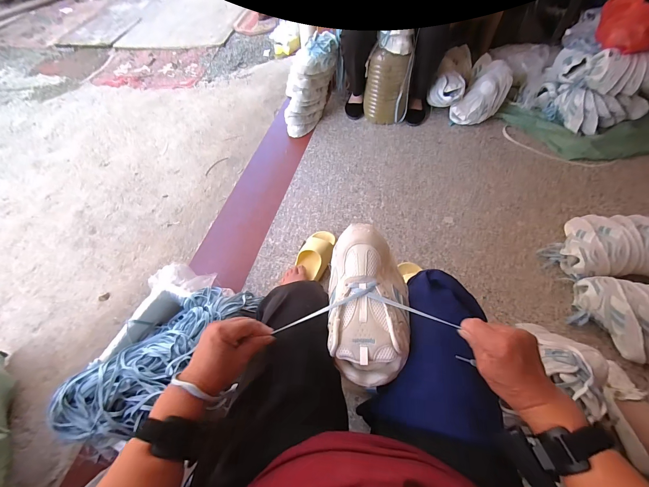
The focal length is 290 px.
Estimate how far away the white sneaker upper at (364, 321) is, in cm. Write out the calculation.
Opposite edges: (369, 224), (368, 388)
Real size ≈ 25.3 cm
Size in pixels = √((369 − 368)² + (388 − 224)²) = 164 px
Depth = focal length × real size / size in pixels = 290 × 25.3 / 164 = 44.7 cm
